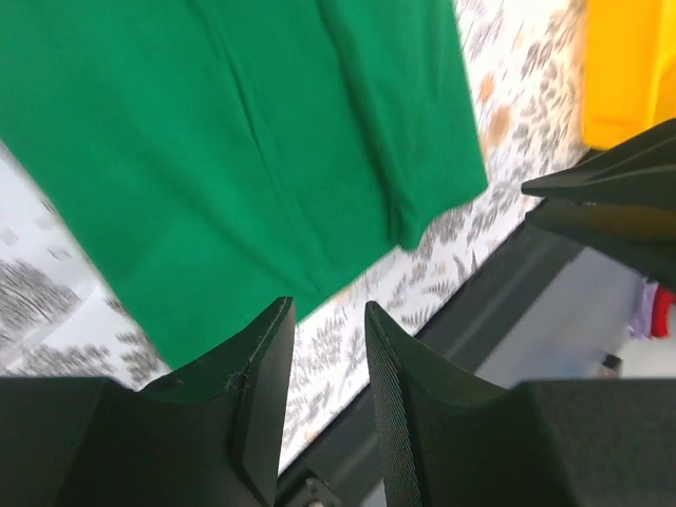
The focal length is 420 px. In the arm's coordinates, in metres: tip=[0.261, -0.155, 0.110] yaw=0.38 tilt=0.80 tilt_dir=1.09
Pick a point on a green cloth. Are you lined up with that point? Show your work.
Green cloth: pixel (243, 137)
Where the gripper would land if lowered vertically: (218, 238)
Gap right in the image: about 0.018 m
Gap up in the image: about 0.050 m
Image right, in the arm's axes = (cos(yaw), sin(yaw)) = (cos(0.38), sin(0.38)) = (0.929, 0.371)
Image up, in the arm's axes = (-sin(yaw), cos(yaw)) = (-0.371, 0.929)
Move = gap right * image right + gap up * image up = 0.018 * (0.929, 0.371) + 0.050 * (-0.371, 0.929) = (-0.002, 0.053) m
New position = tip + move = (0.261, -0.155) + (-0.002, 0.053) = (0.259, -0.102) m
Length of the move = sqrt((-0.002)^2 + 0.053^2) = 0.053 m
Lined up (within 0.02 m)? 0.053 >= 0.02, so no
